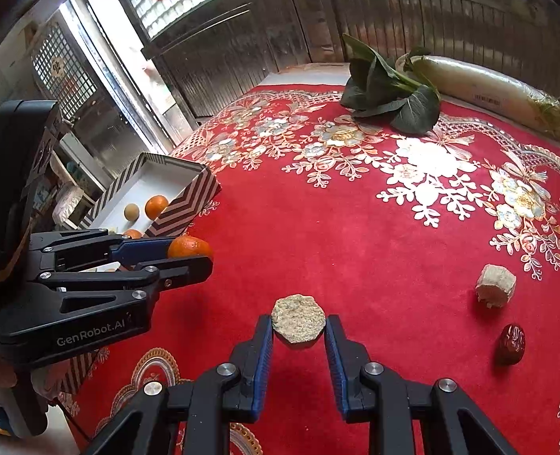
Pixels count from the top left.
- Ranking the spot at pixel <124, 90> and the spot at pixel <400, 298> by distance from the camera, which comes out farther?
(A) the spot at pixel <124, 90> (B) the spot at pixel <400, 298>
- A
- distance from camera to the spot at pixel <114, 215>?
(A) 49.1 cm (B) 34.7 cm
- B
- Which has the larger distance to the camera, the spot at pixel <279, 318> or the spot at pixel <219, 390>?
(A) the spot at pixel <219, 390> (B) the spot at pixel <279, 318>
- B
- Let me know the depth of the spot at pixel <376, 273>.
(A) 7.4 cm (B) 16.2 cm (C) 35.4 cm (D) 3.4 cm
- B
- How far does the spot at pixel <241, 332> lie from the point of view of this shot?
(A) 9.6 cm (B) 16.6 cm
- B
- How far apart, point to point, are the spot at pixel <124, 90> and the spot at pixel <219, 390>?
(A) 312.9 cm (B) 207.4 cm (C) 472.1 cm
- B
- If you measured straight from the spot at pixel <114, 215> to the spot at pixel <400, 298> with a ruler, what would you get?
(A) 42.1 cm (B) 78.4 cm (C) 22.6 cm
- A
